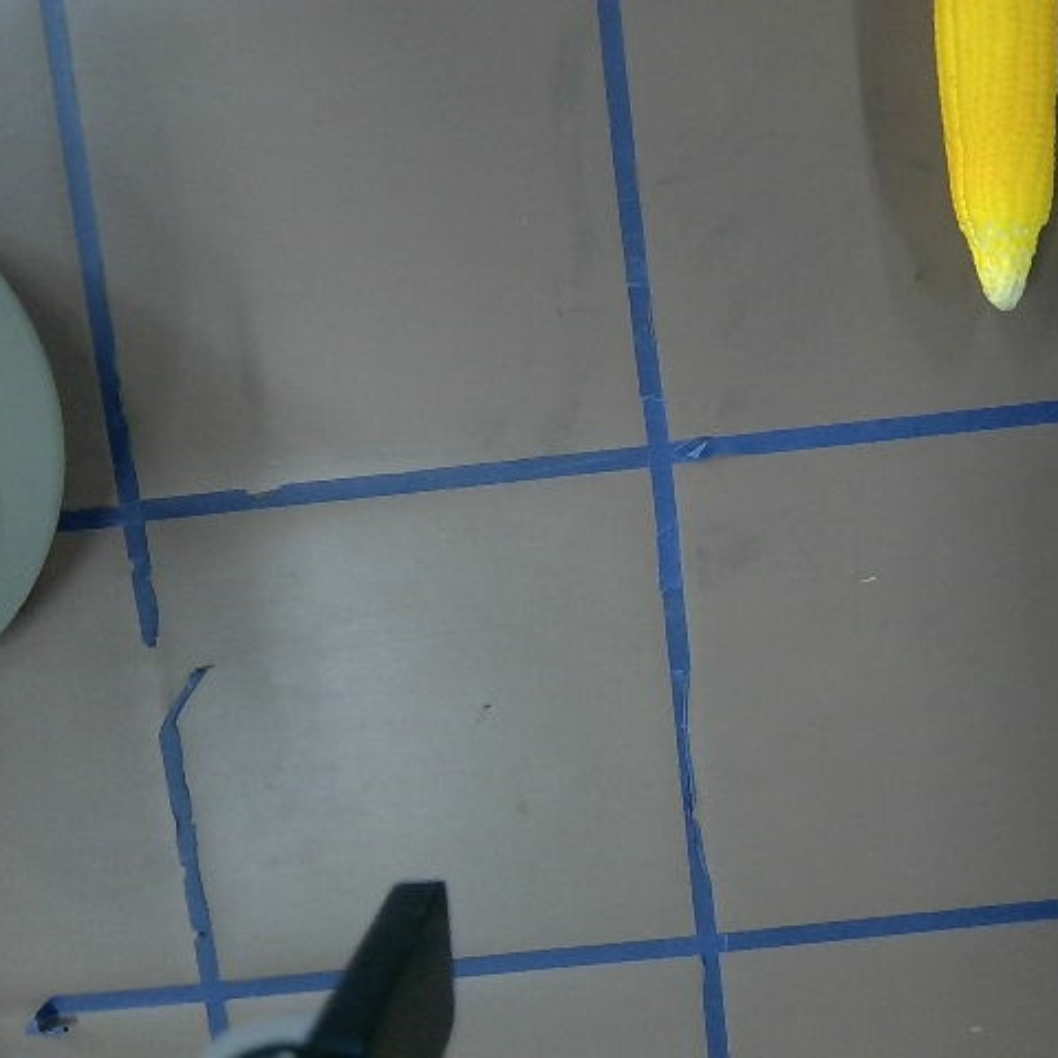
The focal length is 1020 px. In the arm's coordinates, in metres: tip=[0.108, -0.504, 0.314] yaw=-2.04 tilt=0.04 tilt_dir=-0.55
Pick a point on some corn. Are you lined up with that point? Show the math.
Corn: pixel (995, 45)
Going straight down, the gripper lands at: (708, 615)
Error right in the picture ~ 0.115 m
Error up in the picture ~ 0.232 m
Picture right, in the arm's axes = (cos(yaw), sin(yaw)) = (cos(-2.04), sin(-2.04)) = (-0.452, -0.892)
Picture up, in the arm's axes = (-sin(yaw), cos(yaw)) = (0.892, -0.452)
Move = error right * picture right + error up * picture up = 0.115 * (-0.452, -0.892) + 0.232 * (0.892, -0.452) = (0.155, -0.207) m
Goal = tip + move = (0.108, -0.504) + (0.155, -0.207) = (0.263, -0.711) m
Length of the move = sqrt(0.155**2 + (-0.207)**2) = 0.259 m
Lined up (within 0.02 m)? 0.259 >= 0.02, so no
